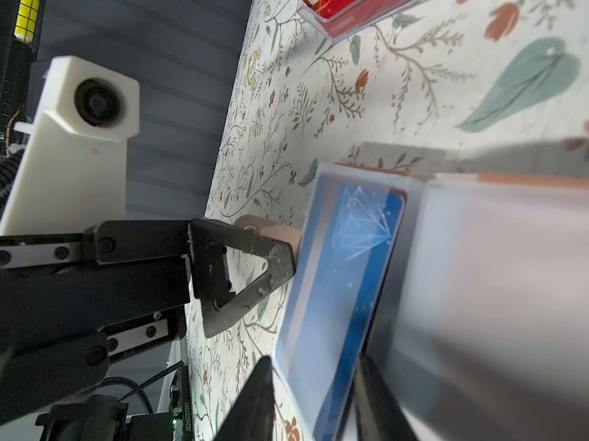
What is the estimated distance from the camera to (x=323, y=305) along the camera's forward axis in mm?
108

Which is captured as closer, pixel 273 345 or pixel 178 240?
pixel 178 240

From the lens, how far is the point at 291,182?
22.6 centimetres

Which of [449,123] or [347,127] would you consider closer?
[449,123]

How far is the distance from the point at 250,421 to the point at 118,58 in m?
0.637

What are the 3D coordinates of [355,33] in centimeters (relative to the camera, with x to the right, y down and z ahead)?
(3.8, -11.0, 17.4)

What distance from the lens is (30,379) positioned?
120 millimetres

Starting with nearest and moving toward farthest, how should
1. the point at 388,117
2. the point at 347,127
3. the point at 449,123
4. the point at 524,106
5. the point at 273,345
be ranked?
1. the point at 524,106
2. the point at 449,123
3. the point at 388,117
4. the point at 347,127
5. the point at 273,345

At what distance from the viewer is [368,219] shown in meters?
0.093

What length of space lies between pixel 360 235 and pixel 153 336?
0.457ft

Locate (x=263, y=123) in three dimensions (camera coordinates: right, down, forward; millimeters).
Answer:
(-34, -104, 330)

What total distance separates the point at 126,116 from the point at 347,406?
16.1 centimetres

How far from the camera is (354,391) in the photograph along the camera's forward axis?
88 millimetres

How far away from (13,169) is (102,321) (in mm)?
88

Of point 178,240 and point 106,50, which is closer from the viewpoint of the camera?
point 178,240

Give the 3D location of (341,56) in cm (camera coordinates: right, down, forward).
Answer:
(3.1, -10.1, 18.6)

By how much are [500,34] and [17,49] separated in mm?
519

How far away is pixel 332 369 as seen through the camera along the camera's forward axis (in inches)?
3.79

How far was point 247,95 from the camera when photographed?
0.425 m

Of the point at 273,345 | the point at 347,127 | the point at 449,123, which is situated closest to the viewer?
the point at 449,123

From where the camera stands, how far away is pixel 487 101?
89mm

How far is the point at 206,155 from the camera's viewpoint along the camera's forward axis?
2.033ft
